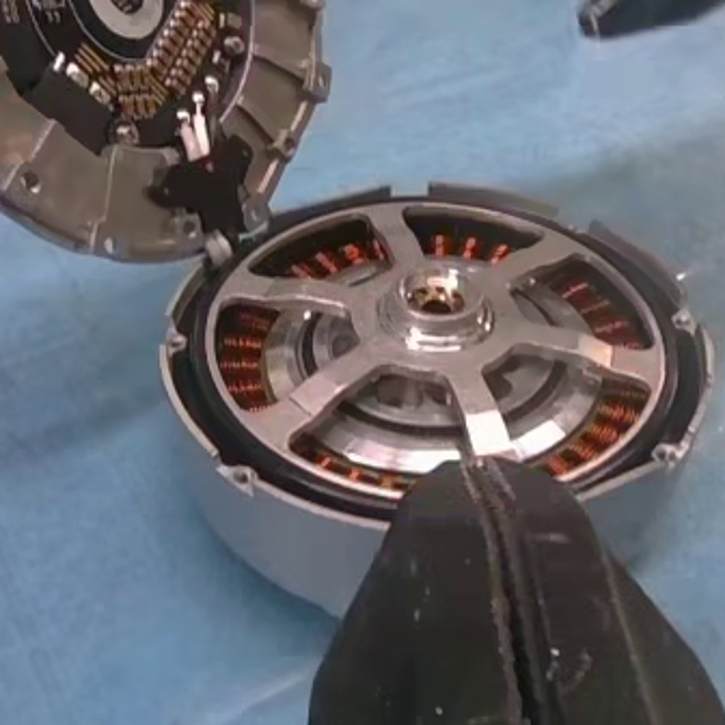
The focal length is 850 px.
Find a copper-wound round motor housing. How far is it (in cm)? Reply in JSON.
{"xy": [393, 335], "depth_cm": 14.7}
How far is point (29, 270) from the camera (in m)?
0.218
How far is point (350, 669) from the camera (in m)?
0.067
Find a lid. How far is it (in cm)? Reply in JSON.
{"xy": [102, 50], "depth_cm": 14.4}
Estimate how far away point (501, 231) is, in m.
0.172
